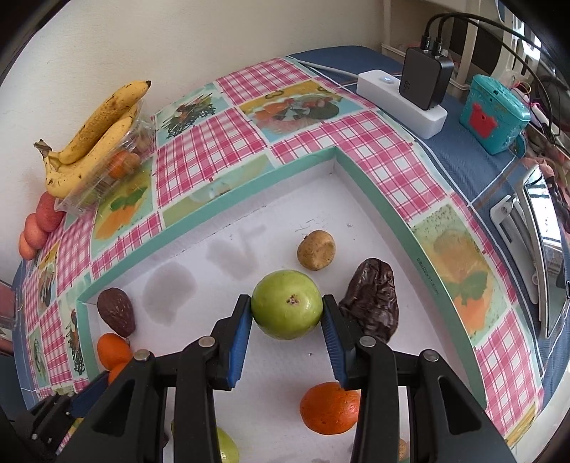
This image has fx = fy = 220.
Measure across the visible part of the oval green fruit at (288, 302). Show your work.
True size: about 3.5 cm
Edge pixels: (257, 323), (315, 284)
Size in the image = sqrt((315 - 257)^2 + (323 - 284)^2) = 70 px
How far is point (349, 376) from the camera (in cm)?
6.4
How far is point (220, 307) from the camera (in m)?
0.151
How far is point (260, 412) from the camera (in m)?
0.118
